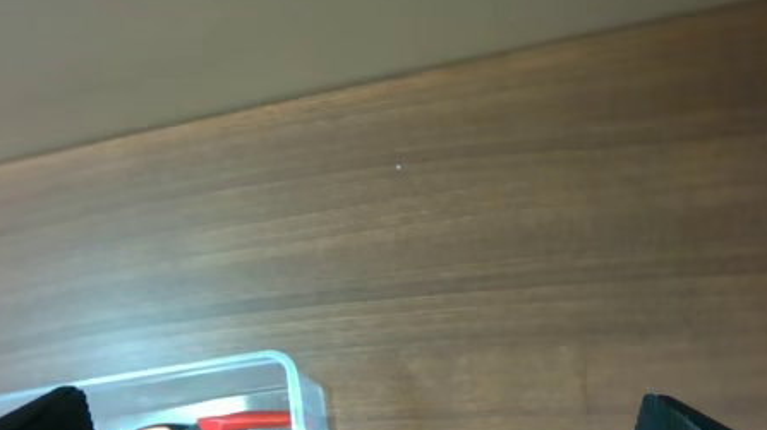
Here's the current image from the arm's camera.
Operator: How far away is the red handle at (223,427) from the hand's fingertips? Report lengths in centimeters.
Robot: 41.0 cm
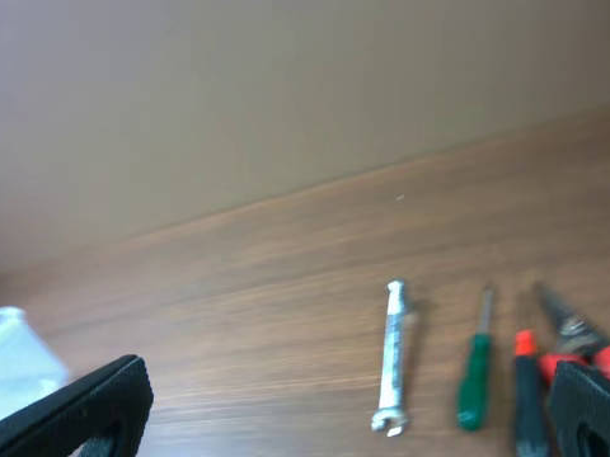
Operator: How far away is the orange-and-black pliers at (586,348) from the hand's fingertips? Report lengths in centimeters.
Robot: 23.5 cm
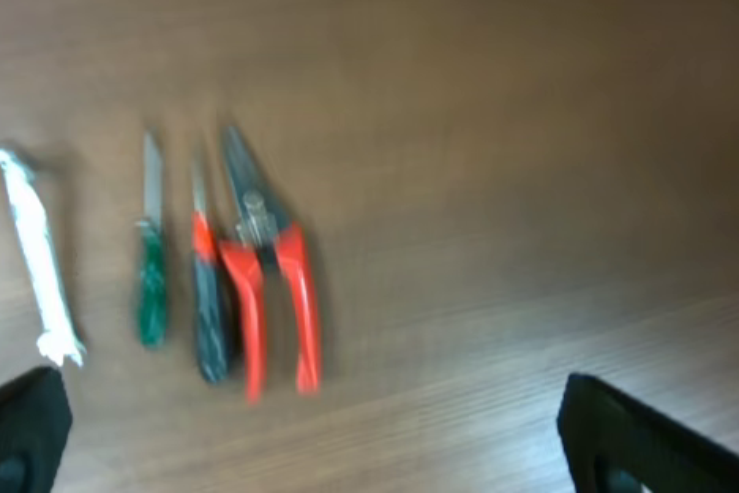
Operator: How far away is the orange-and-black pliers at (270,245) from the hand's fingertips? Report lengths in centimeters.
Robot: 22.9 cm
